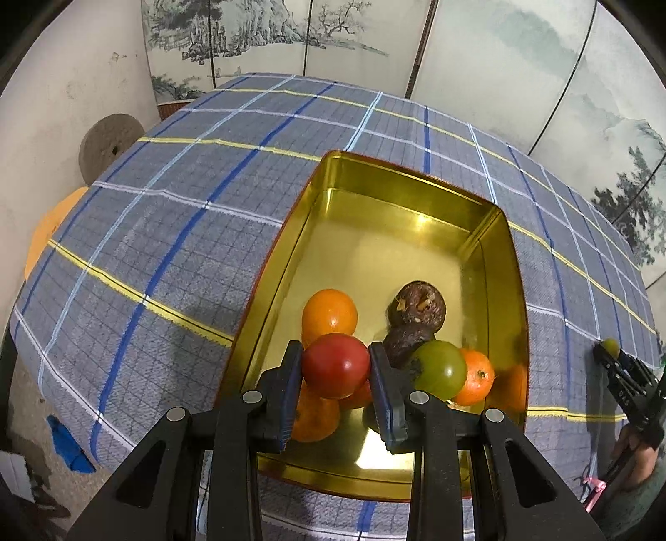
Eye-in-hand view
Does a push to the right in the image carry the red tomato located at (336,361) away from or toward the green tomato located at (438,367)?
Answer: Toward
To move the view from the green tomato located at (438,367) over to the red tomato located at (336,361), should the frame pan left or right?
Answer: Left
